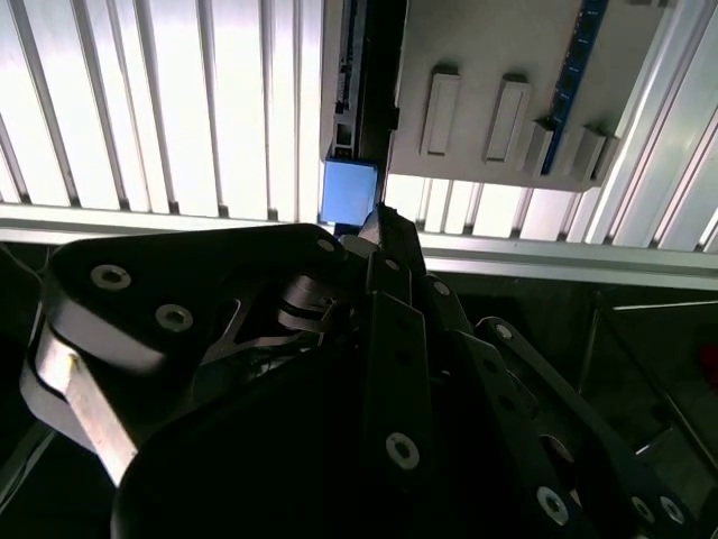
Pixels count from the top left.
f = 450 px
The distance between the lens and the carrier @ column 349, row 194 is 18 centimetres.
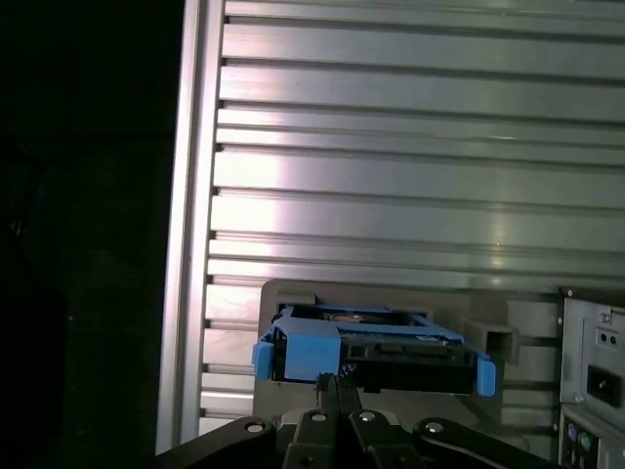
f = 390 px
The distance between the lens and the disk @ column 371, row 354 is 19 centimetres.
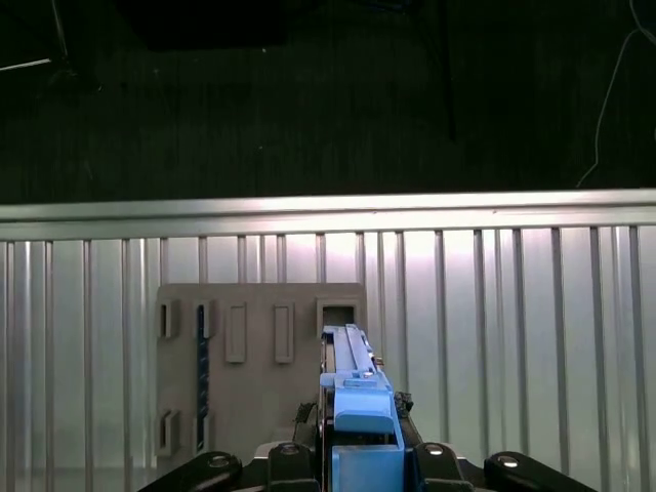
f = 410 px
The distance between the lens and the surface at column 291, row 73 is 121 centimetres.
